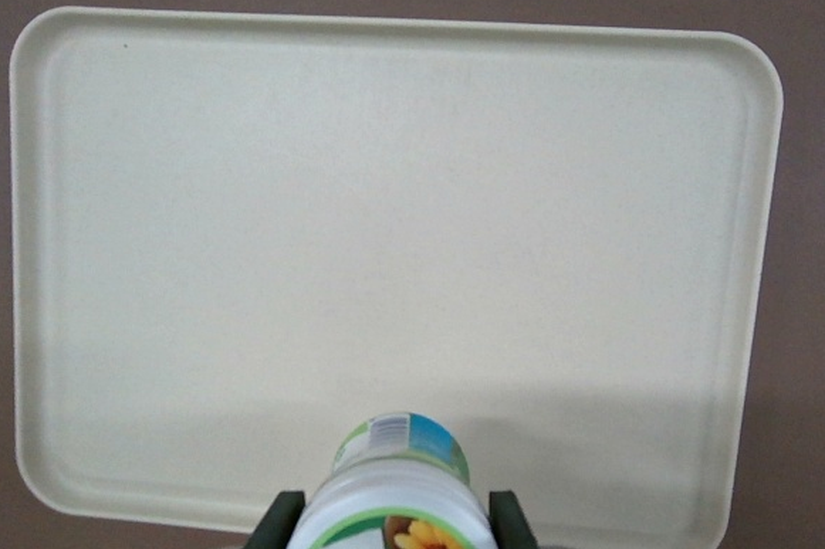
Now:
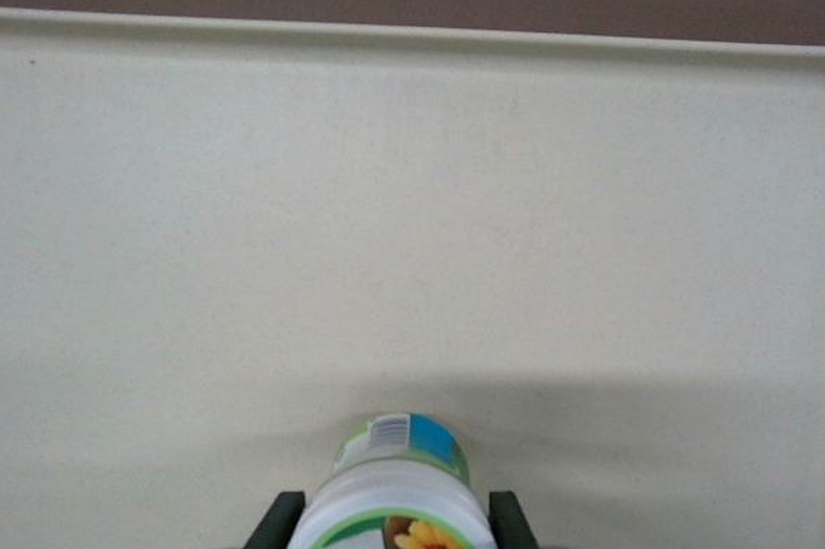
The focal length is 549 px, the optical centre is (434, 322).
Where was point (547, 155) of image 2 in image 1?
[491, 115]
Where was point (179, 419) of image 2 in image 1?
[219, 306]
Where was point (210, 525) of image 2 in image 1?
[239, 385]
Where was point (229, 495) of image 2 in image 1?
[252, 363]
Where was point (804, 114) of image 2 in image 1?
[694, 84]
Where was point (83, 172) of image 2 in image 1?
[156, 125]
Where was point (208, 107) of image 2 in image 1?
[244, 78]
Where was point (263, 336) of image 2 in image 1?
[279, 247]
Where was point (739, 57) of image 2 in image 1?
[642, 39]
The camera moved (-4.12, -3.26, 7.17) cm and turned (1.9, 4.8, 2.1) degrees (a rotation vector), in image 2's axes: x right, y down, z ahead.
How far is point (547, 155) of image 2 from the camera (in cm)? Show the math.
In image 1: (491, 115)
Lens distortion: small
Corrected for the turn = (491, 115) rotated by (-1.9, -4.8, -2.1) degrees = (437, 135)
Disparity in x = 437 − 547 = -110 px
Pixels from centre = 437 − 434 = 3 px
Depth = (focal length × move right − pixels from centre × move ahead) / disparity = (549 × (-4.12) − 3 × 7.17) / (-110) = (-2261.88 − 21.51) / (-110) = -2283.39 / (-110) = 20.8 cm
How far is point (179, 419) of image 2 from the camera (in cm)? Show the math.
In image 1: (219, 306)
Lens distortion: small
Corrected for the turn = (219, 306) rotated by (-1.9, -4.8, -2.1) degrees = (164, 333)
Disparity in y = 333 − 419 = -86 px
Pixels from centre = 333 − 322 = 11 px
Depth = (focal length × move down − pixels from centre × move ahead) / disparity = (549 × (-3.26) − 11 × 7.17) / (-86) = (-1789.74 − 78.87) / (-86) = -1868.61 / (-86) = 21.7 cm
